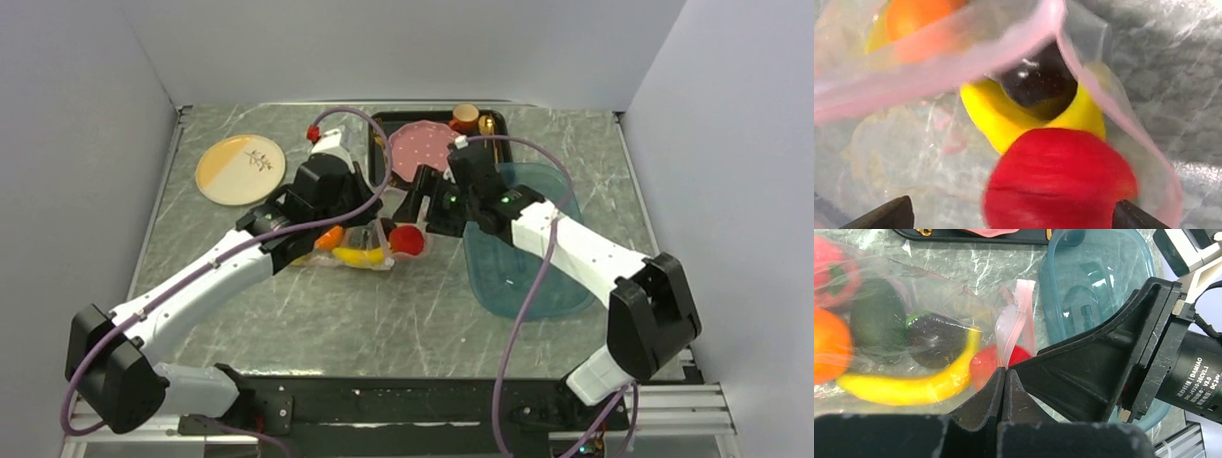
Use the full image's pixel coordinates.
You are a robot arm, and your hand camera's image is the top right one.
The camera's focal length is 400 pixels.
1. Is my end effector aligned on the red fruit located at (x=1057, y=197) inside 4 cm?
yes
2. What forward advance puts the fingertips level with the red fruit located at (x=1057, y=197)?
About 10 mm, forward only.
